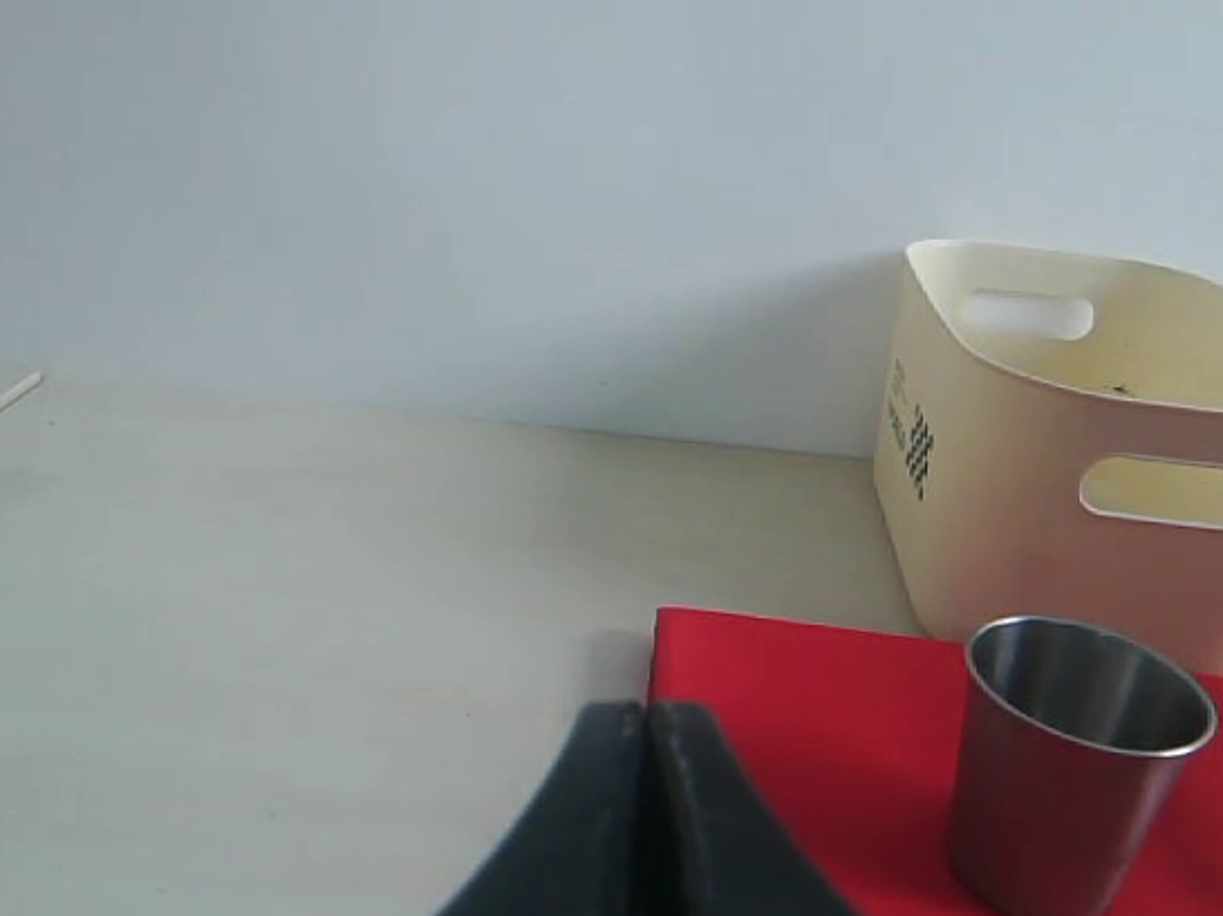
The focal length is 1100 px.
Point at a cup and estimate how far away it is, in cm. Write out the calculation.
Location: (1049, 840)
Endpoints: (970, 888), (1121, 636)
Size in the image = √((1121 - 970)² + (888 - 636)²) = 294 px
True size ≈ 9.9 cm
Depth = focal length × true size / size in the image = 1100 × 9.9 / 294 = 37.0 cm
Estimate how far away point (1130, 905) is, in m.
0.37
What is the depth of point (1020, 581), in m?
0.48
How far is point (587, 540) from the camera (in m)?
0.58
